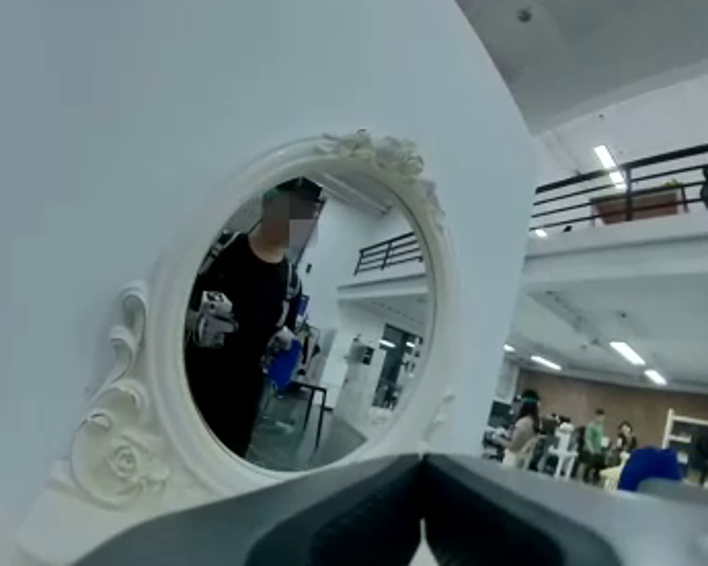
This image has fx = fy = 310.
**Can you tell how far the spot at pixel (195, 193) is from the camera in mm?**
464 millimeters

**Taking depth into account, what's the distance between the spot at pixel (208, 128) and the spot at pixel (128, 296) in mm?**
283 millimeters

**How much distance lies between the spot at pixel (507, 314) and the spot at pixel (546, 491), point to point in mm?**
839 millimeters

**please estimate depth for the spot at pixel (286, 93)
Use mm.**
531 millimeters

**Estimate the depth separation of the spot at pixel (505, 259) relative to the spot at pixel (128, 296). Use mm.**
412 millimeters

